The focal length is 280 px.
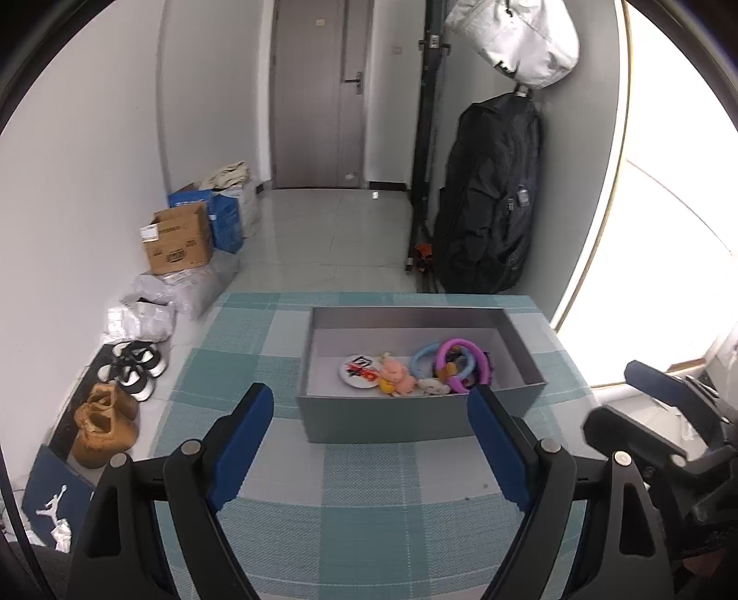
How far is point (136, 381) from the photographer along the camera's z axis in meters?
0.58

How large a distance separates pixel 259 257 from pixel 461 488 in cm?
131.9

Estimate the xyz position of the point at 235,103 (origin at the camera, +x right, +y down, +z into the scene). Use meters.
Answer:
(-0.913, -1.451, 1.383)

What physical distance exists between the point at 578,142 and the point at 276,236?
1.46m

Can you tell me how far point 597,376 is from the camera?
1.847ft

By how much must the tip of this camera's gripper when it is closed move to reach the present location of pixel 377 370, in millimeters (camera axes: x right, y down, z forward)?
(9, 16, 126)

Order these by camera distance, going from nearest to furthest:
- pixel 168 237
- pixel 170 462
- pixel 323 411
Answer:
pixel 170 462 → pixel 323 411 → pixel 168 237

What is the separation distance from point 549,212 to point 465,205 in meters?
0.17

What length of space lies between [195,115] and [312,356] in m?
1.60

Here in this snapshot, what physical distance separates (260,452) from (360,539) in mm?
99

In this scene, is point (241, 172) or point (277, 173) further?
point (277, 173)

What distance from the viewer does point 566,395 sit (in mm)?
236

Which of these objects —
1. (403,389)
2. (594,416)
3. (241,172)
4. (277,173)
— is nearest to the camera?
(594,416)

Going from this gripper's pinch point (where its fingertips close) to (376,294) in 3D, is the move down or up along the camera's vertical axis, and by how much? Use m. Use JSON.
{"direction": "up", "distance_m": 0.061}

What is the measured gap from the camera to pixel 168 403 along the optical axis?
0.21m

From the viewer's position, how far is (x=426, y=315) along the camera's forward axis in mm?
250

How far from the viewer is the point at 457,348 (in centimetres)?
24.8

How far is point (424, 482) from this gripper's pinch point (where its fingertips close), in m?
0.11

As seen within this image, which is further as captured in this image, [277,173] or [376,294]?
[277,173]

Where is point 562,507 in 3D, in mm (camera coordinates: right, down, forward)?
(46, 46, 44)

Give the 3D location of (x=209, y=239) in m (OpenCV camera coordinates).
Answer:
(-0.652, -0.309, 1.007)

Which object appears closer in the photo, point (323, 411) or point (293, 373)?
point (323, 411)

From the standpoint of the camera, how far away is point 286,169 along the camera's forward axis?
2.21m

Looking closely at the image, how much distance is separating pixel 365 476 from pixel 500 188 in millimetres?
473

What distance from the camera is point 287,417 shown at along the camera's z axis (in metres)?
0.22

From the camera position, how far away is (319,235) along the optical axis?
1.51m

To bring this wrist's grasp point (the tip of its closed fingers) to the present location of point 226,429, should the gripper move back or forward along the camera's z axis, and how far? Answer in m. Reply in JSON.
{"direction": "back", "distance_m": 0.054}
